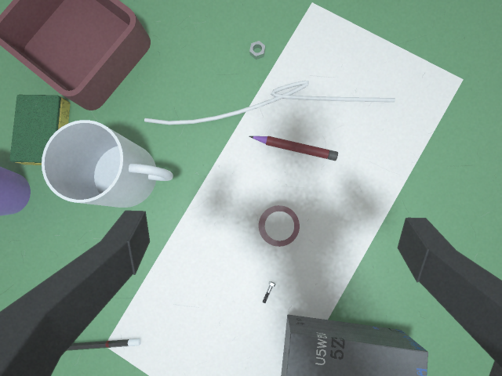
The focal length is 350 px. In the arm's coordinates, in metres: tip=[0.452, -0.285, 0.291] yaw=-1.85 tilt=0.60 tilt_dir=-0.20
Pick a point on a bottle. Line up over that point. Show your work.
Bottle: pixel (278, 225)
Where the gripper would land if it went straight down: (272, 226)
Error right in the picture: about 0.006 m
Error up in the picture: about 0.002 m
Picture right, in the arm's axes = (cos(yaw), sin(yaw)) = (cos(-1.85), sin(-1.85)) = (-0.276, -0.961)
Picture up, in the arm's axes = (-sin(yaw), cos(yaw)) = (0.961, -0.276)
Move = error right * picture right + error up * picture up = 0.006 * (-0.276, -0.961) + 0.002 * (0.961, -0.276) = (0.000, -0.006) m
Target = tip + move = (0.452, -0.285) + (0.000, -0.006) = (0.452, -0.291) m
Distance to move = sqrt(0.000^2 + (-0.006)^2) = 0.006 m
Lined up already (within 0.02 m)? 0.006 < 0.02, so yes
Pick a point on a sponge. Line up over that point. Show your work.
Sponge: pixel (36, 125)
Where the gripper would land if it went straight down: (272, 226)
Error right in the picture: about -0.308 m
Error up in the picture: about 0.124 m
Picture right, in the arm's axes = (cos(yaw), sin(yaw)) = (cos(-1.85), sin(-1.85)) = (-0.276, -0.961)
Picture up, in the arm's axes = (-sin(yaw), cos(yaw)) = (0.961, -0.276)
Move = error right * picture right + error up * picture up = -0.308 * (-0.276, -0.961) + 0.124 * (0.961, -0.276) = (0.204, 0.262) m
Target = tip + move = (0.452, -0.285) + (0.204, 0.262) = (0.656, -0.023) m
Distance to move = sqrt(0.204^2 + 0.262^2) = 0.332 m
Lined up already (within 0.02 m)? 0.332 >= 0.02, so no
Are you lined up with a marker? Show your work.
Marker: pixel (297, 147)
Where the gripper would land if it went straight down: (272, 226)
Error right in the picture: about 0.030 m
Error up in the picture: about 0.101 m
Picture right, in the arm's axes = (cos(yaw), sin(yaw)) = (cos(-1.85), sin(-1.85)) = (-0.276, -0.961)
Picture up, in the arm's axes = (-sin(yaw), cos(yaw)) = (0.961, -0.276)
Move = error right * picture right + error up * picture up = 0.030 * (-0.276, -0.961) + 0.101 * (0.961, -0.276) = (0.089, -0.057) m
Target = tip + move = (0.452, -0.285) + (0.089, -0.057) = (0.541, -0.342) m
Distance to move = sqrt(0.089^2 + (-0.057)^2) = 0.106 m
Lined up (within 0.02 m)? 0.106 >= 0.02, so no
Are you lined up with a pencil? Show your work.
Pencil: pixel (105, 344)
Where the gripper would land if it went straight down: (272, 226)
Error right in the picture: about -0.206 m
Error up in the picture: about -0.151 m
Picture right, in the arm's axes = (cos(yaw), sin(yaw)) = (cos(-1.85), sin(-1.85)) = (-0.276, -0.961)
Picture up, in the arm's axes = (-sin(yaw), cos(yaw)) = (0.961, -0.276)
Move = error right * picture right + error up * picture up = -0.206 * (-0.276, -0.961) + (-0.151) * (0.961, -0.276) = (-0.088, 0.240) m
Target = tip + move = (0.452, -0.285) + (-0.088, 0.240) = (0.364, -0.045) m
Distance to move = sqrt((-0.088)^2 + 0.240^2) = 0.256 m
Lined up (within 0.02 m)? 0.256 >= 0.02, so no
